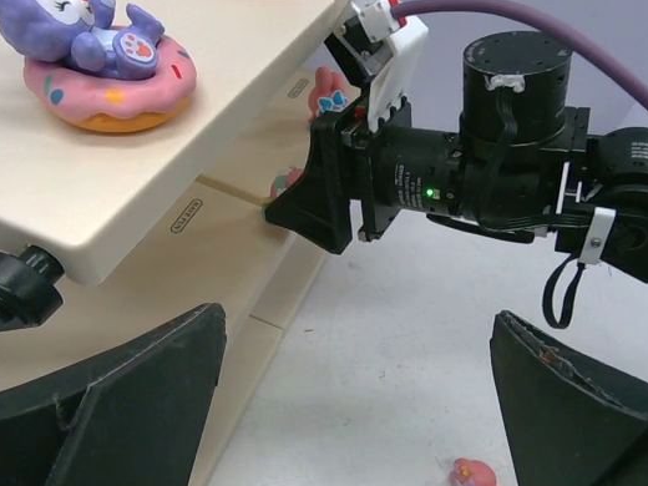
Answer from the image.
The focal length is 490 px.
Prompt: For the next grasp on the pink figurine at pixel [472, 480], shift left or shift right?
Response: right

Prompt: Measured only along the gripper's pointing direction, how far away from the fingertips is the pink figurine at pixel [472, 480] in inches? No need to be exact. Leave out the unit.
Response: 3

